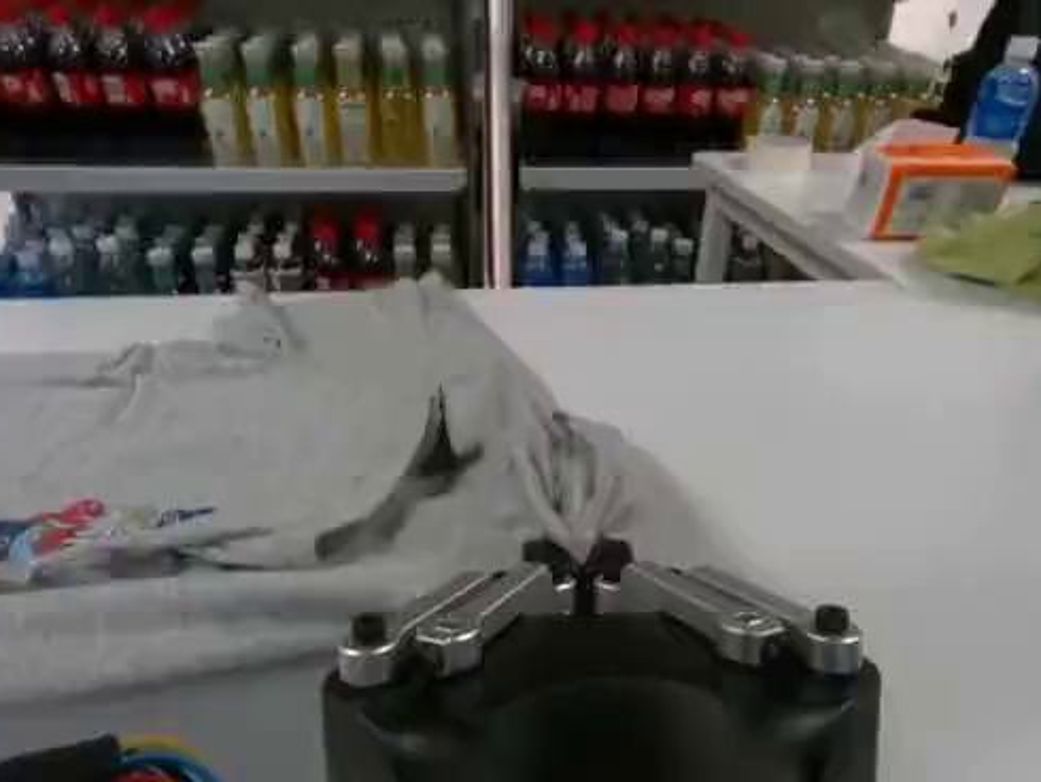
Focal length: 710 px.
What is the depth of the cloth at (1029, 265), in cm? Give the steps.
Physical size ≈ 8.8 cm
Endpoints: (1012, 210), (1039, 297)
Size in the image = √((1039 − 1012)² + (297 − 210)²) = 91 px
Depth = focal length × physical size ÷ size in the image = 710 × 8.8 ÷ 91 = 68.7 cm
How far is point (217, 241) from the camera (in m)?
1.324
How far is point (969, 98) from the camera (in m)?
1.078
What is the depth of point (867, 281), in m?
0.661
